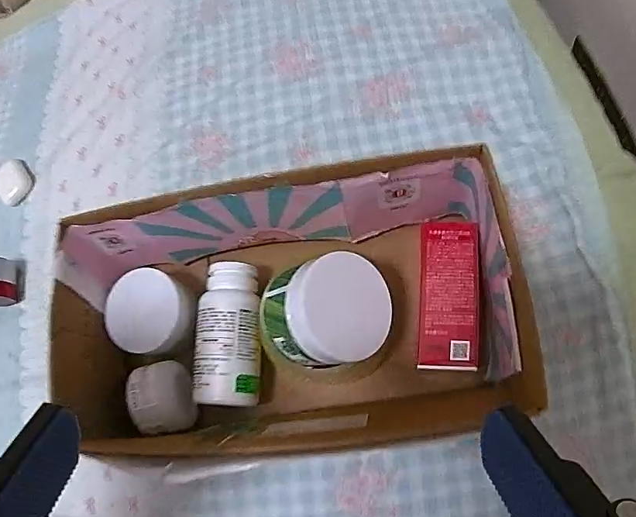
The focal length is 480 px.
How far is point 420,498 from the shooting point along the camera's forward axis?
30.6cm

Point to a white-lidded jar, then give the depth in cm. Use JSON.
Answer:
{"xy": [146, 309], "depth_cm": 34.7}

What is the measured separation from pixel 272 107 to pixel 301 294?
23.3cm

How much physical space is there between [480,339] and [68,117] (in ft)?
1.64

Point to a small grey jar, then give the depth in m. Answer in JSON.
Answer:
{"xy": [160, 397], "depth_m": 0.315}

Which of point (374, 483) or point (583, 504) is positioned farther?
point (374, 483)

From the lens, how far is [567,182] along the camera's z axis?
0.36 metres

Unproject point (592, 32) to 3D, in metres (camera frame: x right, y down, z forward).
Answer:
(0.420, -0.341, 0.572)

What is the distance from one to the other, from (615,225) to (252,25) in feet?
1.37

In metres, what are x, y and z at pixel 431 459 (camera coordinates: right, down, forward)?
(0.084, 0.143, 0.315)

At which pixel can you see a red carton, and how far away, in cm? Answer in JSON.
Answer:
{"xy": [448, 295], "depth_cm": 31.2}

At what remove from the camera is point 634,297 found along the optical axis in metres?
0.33

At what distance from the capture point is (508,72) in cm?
40.0

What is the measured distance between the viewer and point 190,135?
445mm

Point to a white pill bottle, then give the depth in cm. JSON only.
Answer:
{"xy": [229, 337], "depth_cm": 33.0}

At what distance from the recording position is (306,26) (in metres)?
0.47

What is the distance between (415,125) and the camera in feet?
1.33

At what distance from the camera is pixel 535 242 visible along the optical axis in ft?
1.16

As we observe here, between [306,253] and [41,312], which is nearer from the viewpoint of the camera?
[306,253]

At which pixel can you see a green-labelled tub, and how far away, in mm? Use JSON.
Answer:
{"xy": [333, 313], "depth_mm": 281}

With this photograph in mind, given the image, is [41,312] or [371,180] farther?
[41,312]

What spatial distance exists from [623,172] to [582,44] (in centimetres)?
36.7
